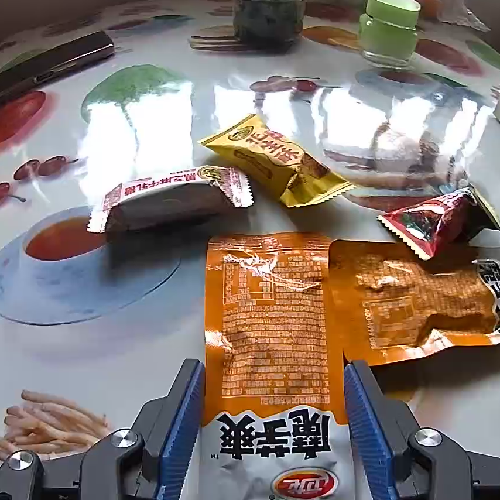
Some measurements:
1. Dragging both straight at the camera, does the red-white bar at column 168, row 188 reach it before the phone at column 40, row 72?
Yes.
2. Should the operator aim the camera further left or right to frame the red triangular packet at column 438, row 222 in the middle?
Right.
3. If you sort the phone at column 40, row 72 and the orange-and-silver snack pouch at column 274, row 342 by negative x ascending, which is at index 0, the orange-and-silver snack pouch at column 274, row 342 or the phone at column 40, row 72?
The orange-and-silver snack pouch.
4. If the true camera distance of the orange-and-silver snack pouch at column 274, row 342 were mistakenly recorded as the distance of the green-lidded jar at column 389, row 28, would the recorded value for the green-lidded jar at column 389, row 28 be too low or too high?
Too low.
5. If you numbered the green-lidded jar at column 389, row 28 and the orange-and-silver snack pouch at column 274, row 342 from right to left, which would get number 1: the green-lidded jar at column 389, row 28 or the orange-and-silver snack pouch at column 274, row 342?
The green-lidded jar.
6. For someone standing opposite the camera and facing it, is the yellow packet at column 274, row 160 to their right or left of the red triangular packet at column 438, row 222?
Right.
